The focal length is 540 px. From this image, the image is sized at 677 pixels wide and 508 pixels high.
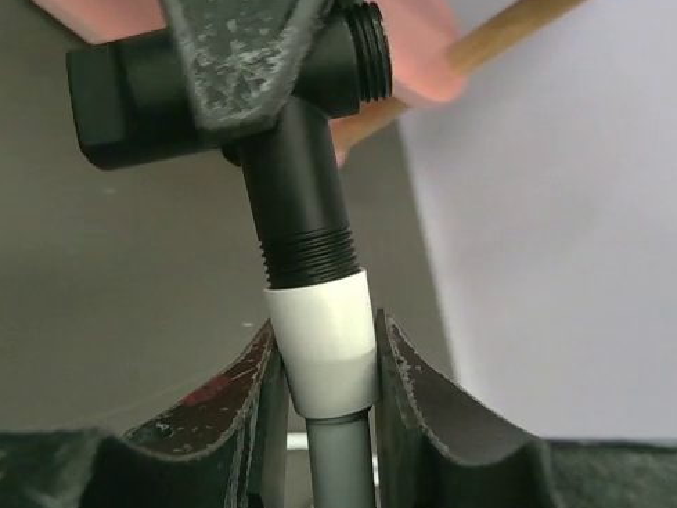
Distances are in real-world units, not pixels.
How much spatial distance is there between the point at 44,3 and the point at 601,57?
565 millimetres

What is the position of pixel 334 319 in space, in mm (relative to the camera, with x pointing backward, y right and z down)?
(-112, -1, 13)

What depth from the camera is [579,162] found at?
0.62 m

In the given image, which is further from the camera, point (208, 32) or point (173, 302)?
point (173, 302)

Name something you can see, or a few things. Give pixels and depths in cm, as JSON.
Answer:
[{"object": "small black T-shaped connector", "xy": [295, 176], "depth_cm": 10.9}]

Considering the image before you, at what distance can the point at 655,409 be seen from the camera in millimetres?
547

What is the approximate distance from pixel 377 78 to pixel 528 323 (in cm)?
59.4

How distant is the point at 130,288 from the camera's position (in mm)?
421

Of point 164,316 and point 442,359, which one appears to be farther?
point 442,359

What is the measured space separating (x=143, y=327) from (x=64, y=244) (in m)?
0.08

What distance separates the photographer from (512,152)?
0.68 metres

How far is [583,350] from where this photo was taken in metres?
0.60

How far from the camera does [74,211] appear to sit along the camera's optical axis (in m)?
0.41

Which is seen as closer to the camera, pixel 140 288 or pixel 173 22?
pixel 173 22

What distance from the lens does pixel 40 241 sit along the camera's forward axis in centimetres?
38.6

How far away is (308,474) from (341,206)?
418mm

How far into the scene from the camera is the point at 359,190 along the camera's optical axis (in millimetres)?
661

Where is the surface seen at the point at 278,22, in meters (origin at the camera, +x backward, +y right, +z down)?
(-0.099, -0.011, -0.042)
